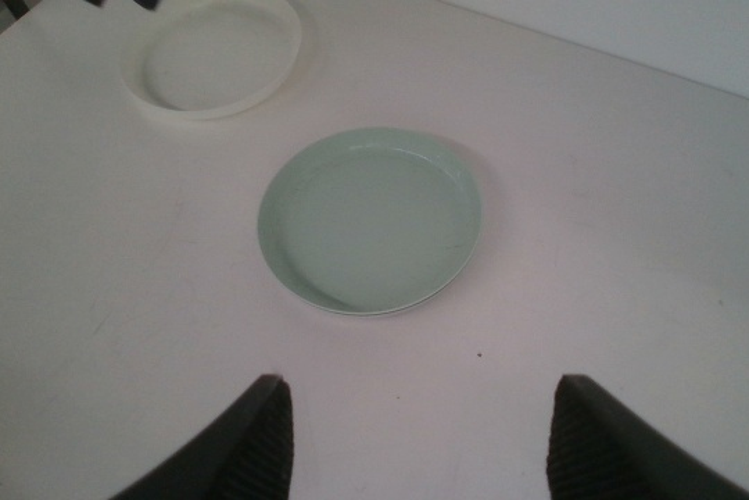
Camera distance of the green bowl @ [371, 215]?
53.2 cm
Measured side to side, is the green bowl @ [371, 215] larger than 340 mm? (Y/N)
N
